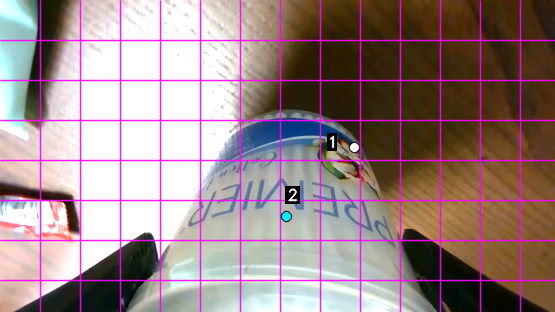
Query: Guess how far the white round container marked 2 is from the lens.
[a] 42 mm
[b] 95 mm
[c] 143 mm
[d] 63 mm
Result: d
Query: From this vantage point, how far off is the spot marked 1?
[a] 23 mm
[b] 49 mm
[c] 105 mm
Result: c
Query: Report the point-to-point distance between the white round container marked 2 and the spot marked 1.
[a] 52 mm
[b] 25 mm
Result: a
